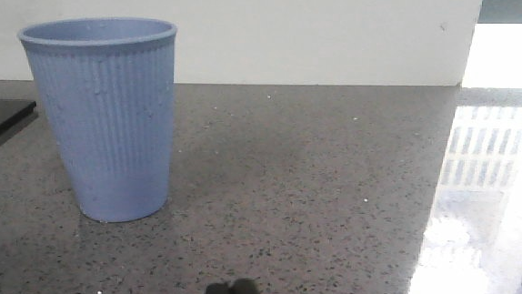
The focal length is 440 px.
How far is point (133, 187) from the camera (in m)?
0.259
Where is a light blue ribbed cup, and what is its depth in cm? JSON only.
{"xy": [102, 70], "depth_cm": 21.6}
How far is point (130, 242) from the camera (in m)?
0.252
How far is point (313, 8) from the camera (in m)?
0.499
